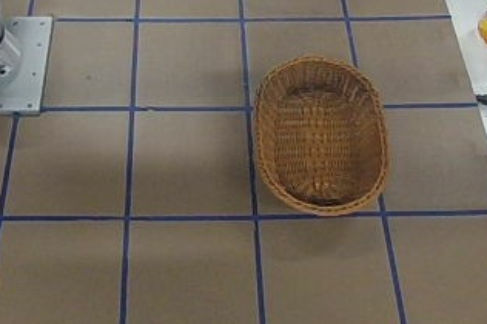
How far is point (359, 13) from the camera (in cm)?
130.2
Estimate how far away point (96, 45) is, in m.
1.263
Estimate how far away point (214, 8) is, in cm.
131.3
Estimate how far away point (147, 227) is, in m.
1.052
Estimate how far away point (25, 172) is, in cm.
111.3
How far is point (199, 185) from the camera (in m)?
1.095
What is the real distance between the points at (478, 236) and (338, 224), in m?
0.252
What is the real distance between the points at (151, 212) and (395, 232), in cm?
45.0
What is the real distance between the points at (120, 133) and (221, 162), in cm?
21.2
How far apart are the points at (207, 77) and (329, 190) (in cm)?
35.2
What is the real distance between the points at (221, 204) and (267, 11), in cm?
49.2
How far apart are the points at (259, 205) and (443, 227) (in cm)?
33.7
